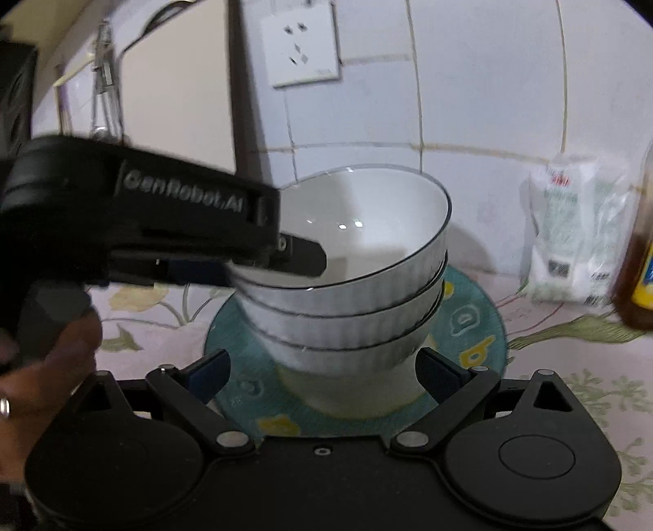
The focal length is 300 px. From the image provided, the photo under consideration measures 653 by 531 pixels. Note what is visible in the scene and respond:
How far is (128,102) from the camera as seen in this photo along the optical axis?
35.7cm

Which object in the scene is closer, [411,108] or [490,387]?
[490,387]

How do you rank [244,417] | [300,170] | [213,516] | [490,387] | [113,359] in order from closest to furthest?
[213,516] → [490,387] → [244,417] → [113,359] → [300,170]

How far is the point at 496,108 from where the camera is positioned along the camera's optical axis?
216mm

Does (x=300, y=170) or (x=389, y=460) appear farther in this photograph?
(x=300, y=170)

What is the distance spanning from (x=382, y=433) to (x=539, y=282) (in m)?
0.21

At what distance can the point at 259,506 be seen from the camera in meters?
0.04

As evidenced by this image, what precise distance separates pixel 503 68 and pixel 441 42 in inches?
2.46

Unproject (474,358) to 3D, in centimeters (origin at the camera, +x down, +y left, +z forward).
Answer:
(4.7, -9.7, 17.2)

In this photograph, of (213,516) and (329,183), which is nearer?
(213,516)

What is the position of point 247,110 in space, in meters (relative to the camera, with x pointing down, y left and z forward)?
(-0.214, 0.091, 0.324)

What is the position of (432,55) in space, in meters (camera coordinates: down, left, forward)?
(-0.216, -0.104, 0.213)

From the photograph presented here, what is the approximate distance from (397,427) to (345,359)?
56 millimetres

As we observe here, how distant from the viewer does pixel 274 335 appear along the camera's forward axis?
0.449ft

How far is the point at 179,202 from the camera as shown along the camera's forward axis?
0.07 m

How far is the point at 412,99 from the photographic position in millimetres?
249

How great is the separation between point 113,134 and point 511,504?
23.02 inches

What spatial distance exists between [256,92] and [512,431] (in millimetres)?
387

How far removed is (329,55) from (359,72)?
3.7cm

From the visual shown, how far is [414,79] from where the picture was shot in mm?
235

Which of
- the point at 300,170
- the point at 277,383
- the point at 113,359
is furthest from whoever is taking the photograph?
the point at 300,170

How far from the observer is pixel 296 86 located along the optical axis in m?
0.29

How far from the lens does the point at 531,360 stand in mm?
195
